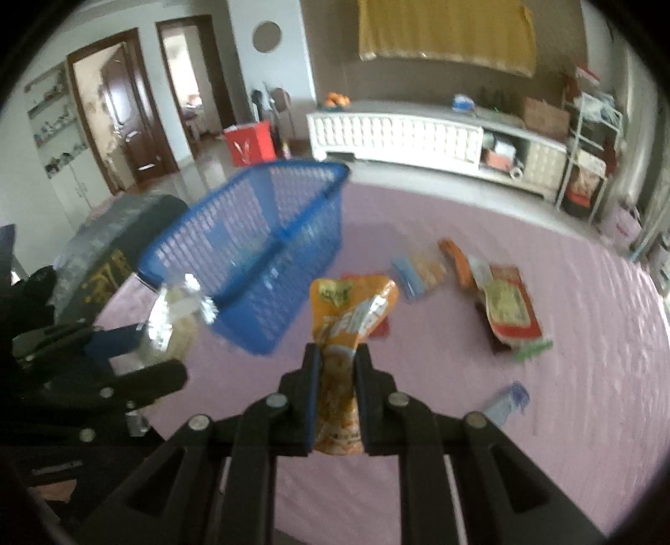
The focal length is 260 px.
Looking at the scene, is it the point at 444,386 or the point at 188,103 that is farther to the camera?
the point at 188,103

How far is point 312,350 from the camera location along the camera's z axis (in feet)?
0.338

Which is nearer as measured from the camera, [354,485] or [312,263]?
[354,485]

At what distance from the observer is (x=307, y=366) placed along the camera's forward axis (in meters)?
0.092

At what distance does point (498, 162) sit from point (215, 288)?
1.630m

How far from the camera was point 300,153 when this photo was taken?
188.6 centimetres

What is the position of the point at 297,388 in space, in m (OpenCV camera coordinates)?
(-0.013, 0.035, 0.080)

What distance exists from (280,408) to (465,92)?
1927 millimetres

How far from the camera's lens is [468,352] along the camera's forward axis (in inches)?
9.91

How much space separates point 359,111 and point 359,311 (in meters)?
1.665

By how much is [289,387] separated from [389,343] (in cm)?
20.7

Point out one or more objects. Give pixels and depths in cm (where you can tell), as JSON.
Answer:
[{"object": "basket", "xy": [260, 252]}, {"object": "red-and-green pack", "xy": [509, 308], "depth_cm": 24.8}, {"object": "pink tablecloth", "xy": [447, 377], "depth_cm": 23.9}, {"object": "red pack", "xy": [379, 329]}, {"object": "grey-blue pack", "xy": [505, 403], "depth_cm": 19.1}, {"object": "orange snack pouch", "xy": [350, 319], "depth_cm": 11.4}]

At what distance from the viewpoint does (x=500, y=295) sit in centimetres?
26.5

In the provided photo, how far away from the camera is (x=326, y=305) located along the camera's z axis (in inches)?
5.10

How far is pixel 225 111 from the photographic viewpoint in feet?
8.868

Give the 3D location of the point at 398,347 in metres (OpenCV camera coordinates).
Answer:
(0.068, 0.069, 0.270)

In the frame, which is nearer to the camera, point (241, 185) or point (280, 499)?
point (280, 499)

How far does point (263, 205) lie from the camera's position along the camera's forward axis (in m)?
0.402
